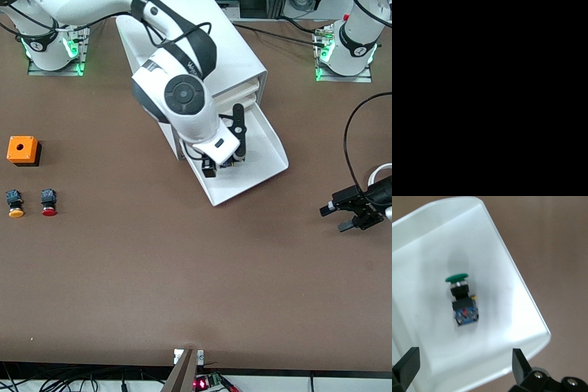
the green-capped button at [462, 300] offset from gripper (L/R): Left 13 millimeters
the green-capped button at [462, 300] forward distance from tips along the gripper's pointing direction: 87 millimeters
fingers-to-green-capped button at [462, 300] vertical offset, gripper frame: Up 41 millimeters
